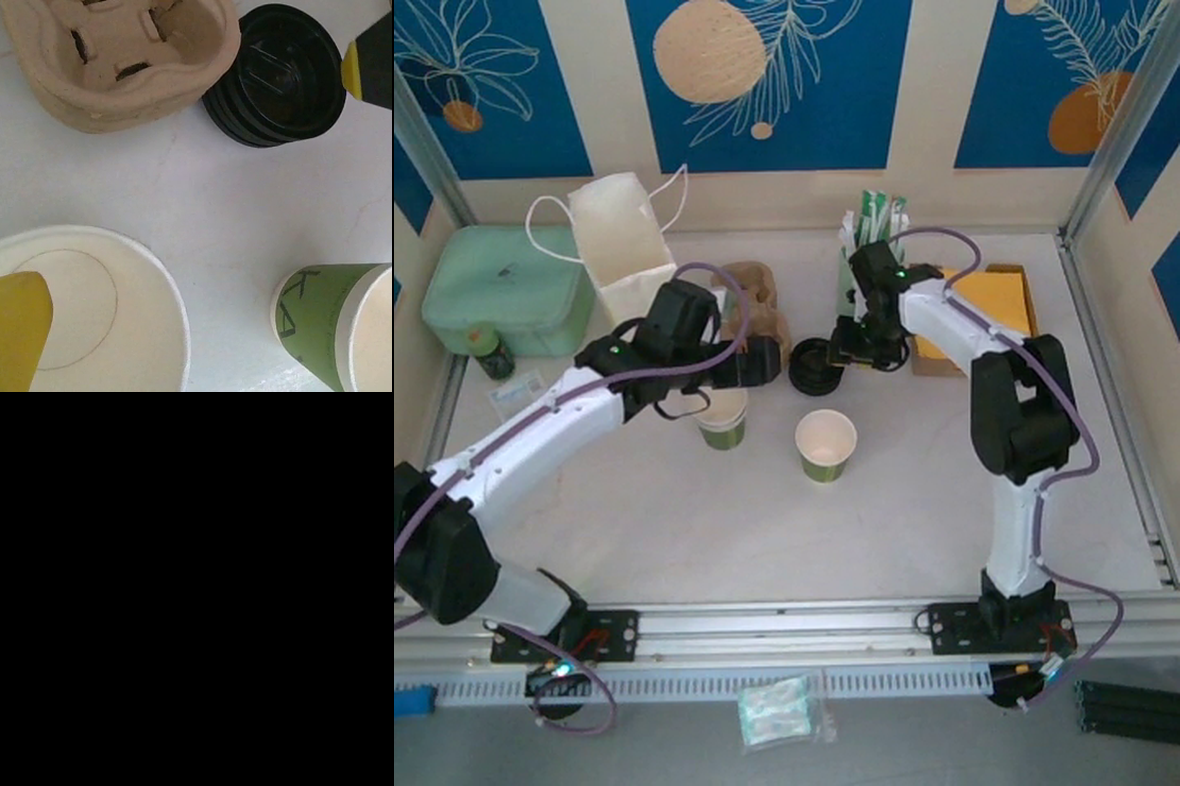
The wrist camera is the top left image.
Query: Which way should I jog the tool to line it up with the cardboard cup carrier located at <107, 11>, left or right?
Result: Should be left.
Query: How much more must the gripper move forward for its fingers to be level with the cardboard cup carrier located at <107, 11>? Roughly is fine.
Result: Roughly 17 centimeters.
